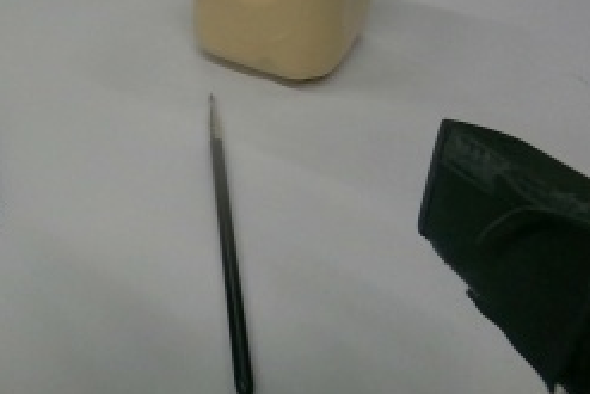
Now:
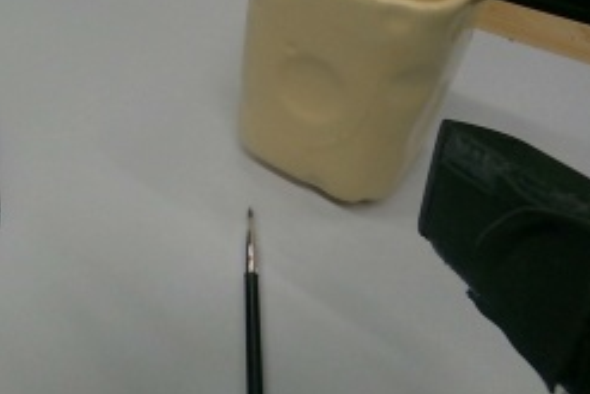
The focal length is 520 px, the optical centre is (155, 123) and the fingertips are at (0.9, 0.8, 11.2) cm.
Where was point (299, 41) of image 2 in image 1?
out of view
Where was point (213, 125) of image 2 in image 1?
[173, 38]
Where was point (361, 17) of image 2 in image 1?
out of view
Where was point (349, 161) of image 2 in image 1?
[294, 36]
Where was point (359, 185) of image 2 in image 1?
[305, 61]
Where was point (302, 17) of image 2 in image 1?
out of view
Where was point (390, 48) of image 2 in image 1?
out of view
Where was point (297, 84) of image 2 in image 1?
out of view
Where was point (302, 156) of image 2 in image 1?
[252, 41]
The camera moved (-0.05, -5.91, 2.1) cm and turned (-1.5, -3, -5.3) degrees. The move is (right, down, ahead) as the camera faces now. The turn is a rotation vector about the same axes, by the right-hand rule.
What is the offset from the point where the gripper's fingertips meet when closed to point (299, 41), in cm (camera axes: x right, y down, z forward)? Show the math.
Match in image 1: out of view, so can't triangulate
Estimated depth ≈ 21.0 cm
Right of the camera = (x - centre x) × depth / focal length = (299 - 155) × 21.0 / 520 = 5.8 cm
Down from the camera = (y - centre y) × depth / focal length = (41 - 123) × 21.0 / 520 = -3.3 cm
From the fingertips = (right, down, depth) - fingertips = (5.8, -3.3, 21.0) - (0.9, 0.8, 11.2) = (4.9, -4.1, 9.8) cm
Between the fingers? no
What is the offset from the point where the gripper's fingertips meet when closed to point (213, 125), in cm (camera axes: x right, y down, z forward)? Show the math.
Match in image 1: (173, 38)
Lens distortion: small
With the camera's turn undone = (173, 38) rotated by (1.5, 3, 5.3) degrees = (209, 27)
Disparity in y = 27 - 125 = -98 px
Pixels from centre = 27 - 123 = -96 px
Depth = (focal length × move down - pixels from centre × move ahead) / disparity = (520 × (-5.91) - (-96) × 2.1) / (-98) = (-3073.2 - (-201.6)) / (-98) = -2871.6 / (-98) = 29.3 cm
Right of the camera = (x - centre x) × depth / focal length = (213 - 155) × 29.3 / 520 = 3.3 cm
Down from the camera = (y - centre y) × depth / focal length = (125 - 123) × 29.3 / 520 = 0.1 cm
From the fingertips = (right, down, depth) - fingertips = (3.3, 0.1, 29.3) - (0.9, 0.8, 11.2) = (2.4, -0.7, 18.1) cm
Between the fingers? no
